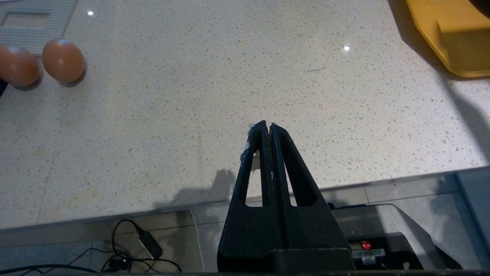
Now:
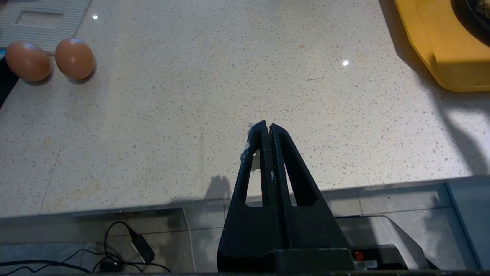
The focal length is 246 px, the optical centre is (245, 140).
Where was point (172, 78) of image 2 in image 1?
[165, 76]
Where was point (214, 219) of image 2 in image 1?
[220, 212]
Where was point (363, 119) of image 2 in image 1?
[368, 110]
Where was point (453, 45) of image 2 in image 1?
[463, 25]
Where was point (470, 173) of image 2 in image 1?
[483, 163]
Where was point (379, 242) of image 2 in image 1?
[387, 230]
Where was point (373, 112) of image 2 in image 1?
[378, 103]
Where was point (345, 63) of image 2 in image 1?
[347, 51]
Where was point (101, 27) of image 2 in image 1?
[89, 26]
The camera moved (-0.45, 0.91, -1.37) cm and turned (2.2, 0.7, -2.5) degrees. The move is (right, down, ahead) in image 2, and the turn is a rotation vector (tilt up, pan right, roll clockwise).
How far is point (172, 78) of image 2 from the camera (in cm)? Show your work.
Match in image 1: (165, 76)
Lens distortion: small
Without the rotation = (165, 76) rotated by (-2.2, -0.7, 2.5) degrees = (165, 82)
Parallax in x = 165 - 172 = -7 px, too small to triangulate
Depth by eye ~ 35.4 cm
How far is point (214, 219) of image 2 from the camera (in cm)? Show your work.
Match in image 1: (220, 212)
Lens distortion: small
Without the rotation = (220, 212) rotated by (-2.2, -0.7, 2.5) degrees = (213, 221)
Parallax in y = 221 - 219 = 2 px, too small to triangulate
Depth by eye ~ 111.2 cm
